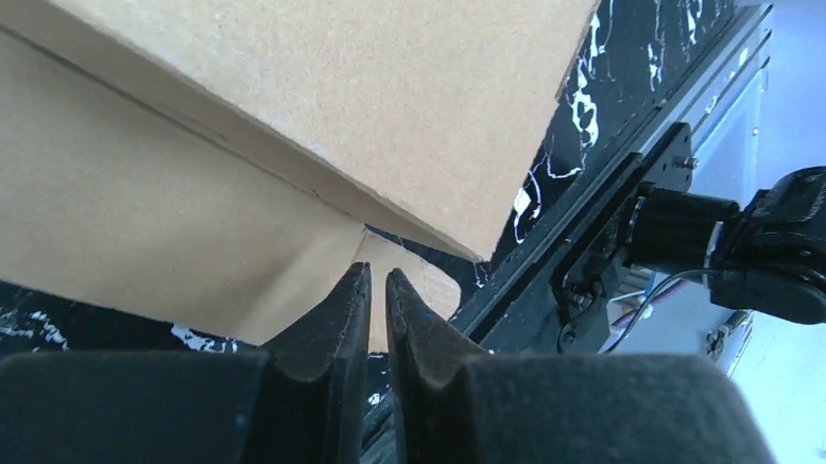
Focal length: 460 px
Prompt: In the left-right direction, how far is the cardboard at (x=367, y=73) from the fingers?
Response: 0.001 meters to the left

Prompt: In the direction the gripper is pointing, how far off is the cardboard at (x=367, y=73)?
Response: 0.006 meters

